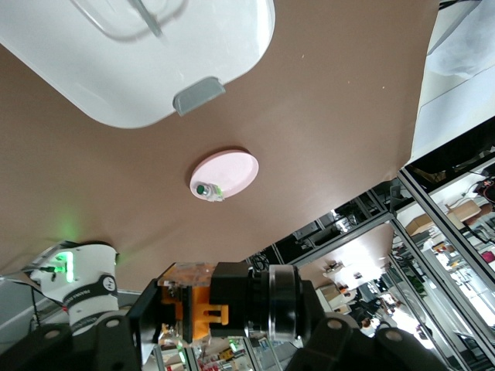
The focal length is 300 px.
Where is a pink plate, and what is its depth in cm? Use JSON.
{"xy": [230, 169], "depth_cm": 75.7}
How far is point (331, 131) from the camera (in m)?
0.811
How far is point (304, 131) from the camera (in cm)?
76.4
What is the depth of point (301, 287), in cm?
14.4
